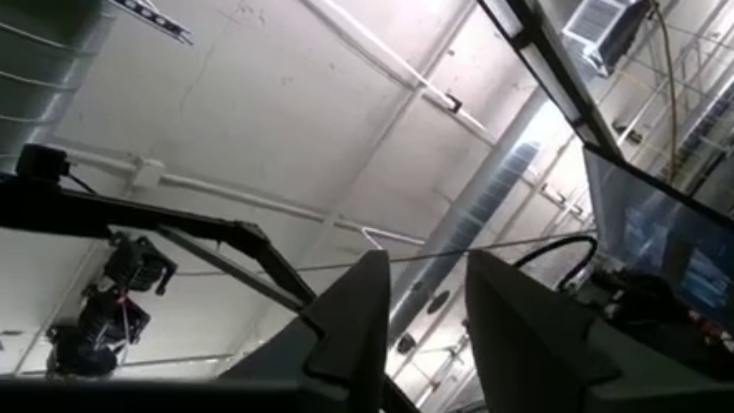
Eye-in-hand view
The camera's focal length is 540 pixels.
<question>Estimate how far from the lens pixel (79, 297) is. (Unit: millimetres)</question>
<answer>2710 mm</answer>
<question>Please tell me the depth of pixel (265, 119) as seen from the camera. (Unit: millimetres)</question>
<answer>2814 mm</answer>
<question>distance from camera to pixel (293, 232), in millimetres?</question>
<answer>3465 mm</answer>
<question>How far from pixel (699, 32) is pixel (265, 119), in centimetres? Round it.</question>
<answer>438 cm</answer>
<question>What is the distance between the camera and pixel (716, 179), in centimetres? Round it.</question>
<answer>553 cm</answer>
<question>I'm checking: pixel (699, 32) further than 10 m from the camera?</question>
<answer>no</answer>
